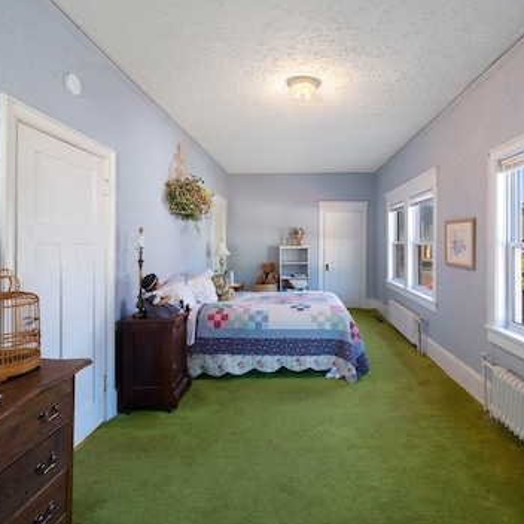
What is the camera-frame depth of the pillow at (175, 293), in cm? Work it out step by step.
Opposite edges: (176, 276), (190, 307)
Physical size parallel to the image plane ≈ 31.6 cm
Apparent size = √((190 − 176)² + (307 − 276)²) = 34 px
Focal length ≈ 350 px
Distance from the camera = focal length × physical size / apparent size = 350 × 31.6 / 34 = 325.3 cm
